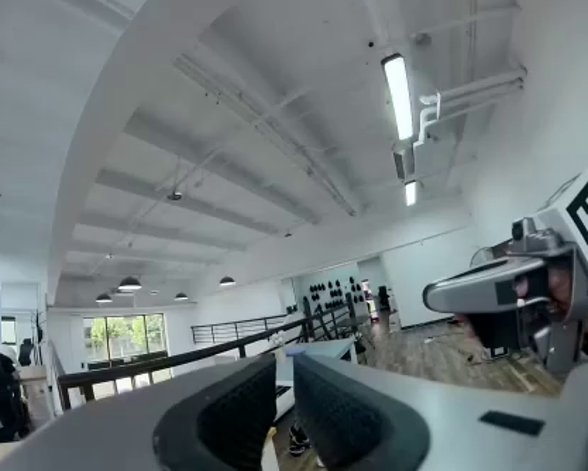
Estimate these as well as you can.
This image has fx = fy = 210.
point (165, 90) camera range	1.93 meters
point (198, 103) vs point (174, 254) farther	Point (174, 254)
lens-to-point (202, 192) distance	4.17 meters
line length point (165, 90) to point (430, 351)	5.23 meters
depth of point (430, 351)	2.92 meters
